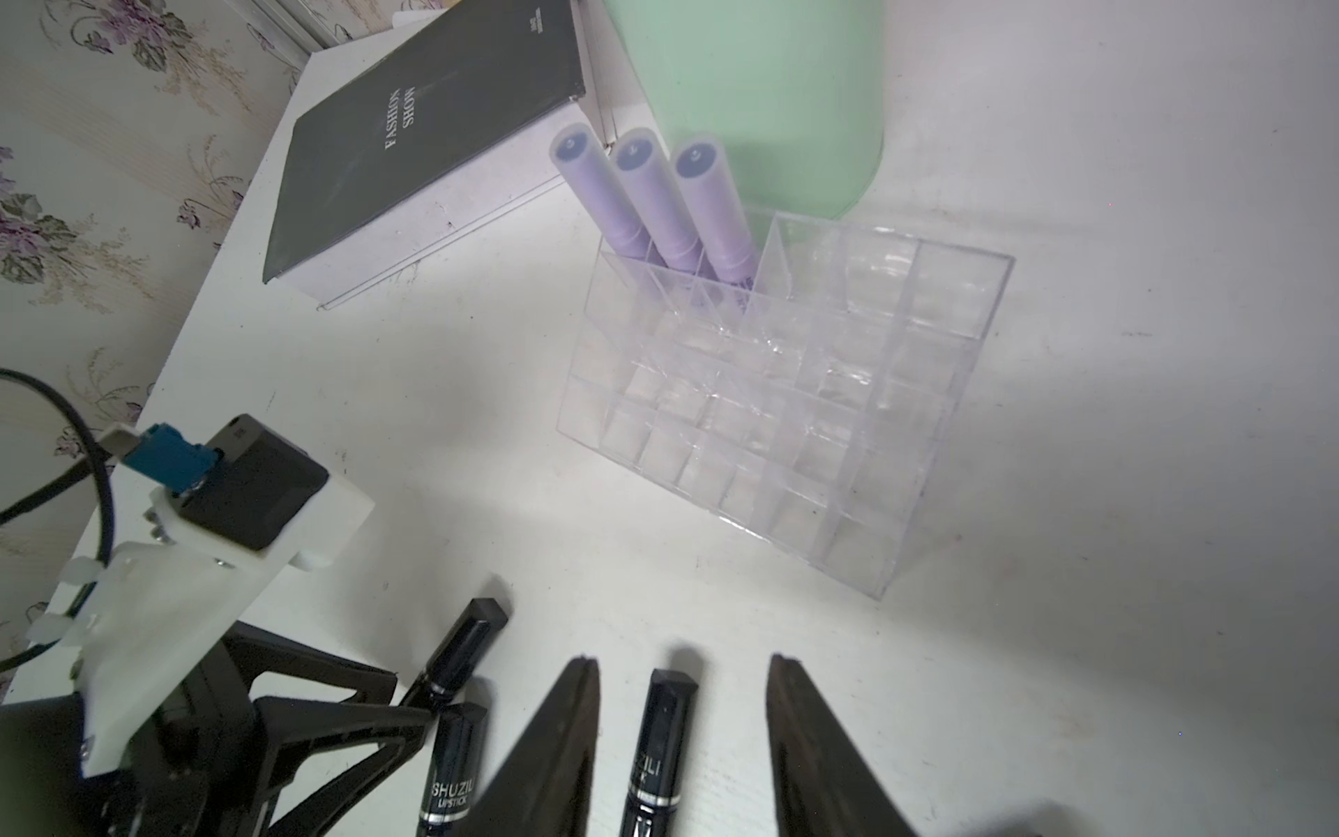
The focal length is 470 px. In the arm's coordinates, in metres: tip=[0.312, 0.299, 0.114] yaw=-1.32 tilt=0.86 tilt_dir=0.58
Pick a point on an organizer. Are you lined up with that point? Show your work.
Organizer: at (906, 463)
Where the gripper would land if lowered vertically: (770, 640)
Error right in the image ≈ 0.059 m
Error up in the image ≈ 0.063 m
Image right, in the arm's axes = (cos(yaw), sin(yaw)) = (cos(-1.32), sin(-1.32)) = (0.248, -0.969)
Image up, in the arm's axes = (-sin(yaw), cos(yaw)) = (0.969, 0.248)
Move = error right × image right + error up × image up = 0.059 × (0.248, -0.969) + 0.063 × (0.969, 0.248) = (0.076, -0.042) m
Target = tip + move = (0.312, 0.299) + (0.076, -0.042) = (0.388, 0.257) m
Length of the move = √(0.076² + (-0.042)²) = 0.087 m
Lined up (within 0.02 m)? 0.087 ≥ 0.02, so no
